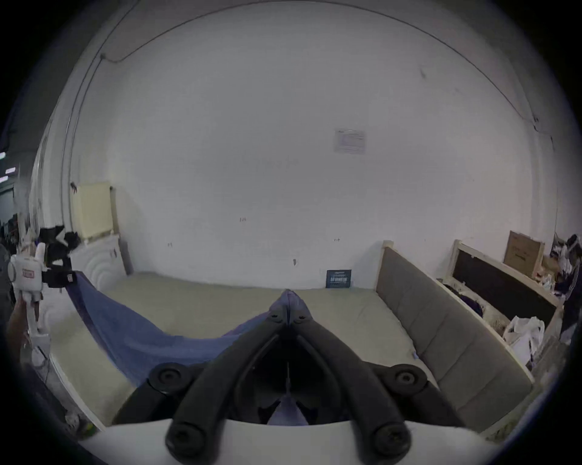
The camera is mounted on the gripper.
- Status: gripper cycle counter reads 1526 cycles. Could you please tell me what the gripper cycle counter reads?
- 1526 cycles
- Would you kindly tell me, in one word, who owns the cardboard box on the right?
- Unknown
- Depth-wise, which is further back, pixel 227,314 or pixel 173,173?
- pixel 173,173
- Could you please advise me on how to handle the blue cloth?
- Hold it gently by its corners and keep it lightly taut so that it doesn't bunch up or snag.
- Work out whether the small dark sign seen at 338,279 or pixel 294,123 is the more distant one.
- the small dark sign seen at 338,279
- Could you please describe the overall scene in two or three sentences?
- A dark gripper is holding part of a blue cloth above a wide, pale greenish surface that looks like a mattress, while another gripper at the left holds the cloth's other end. A large, mostly bare white wall rises behind it. Upholstered panels stand on the right, with assorted items beyond them.
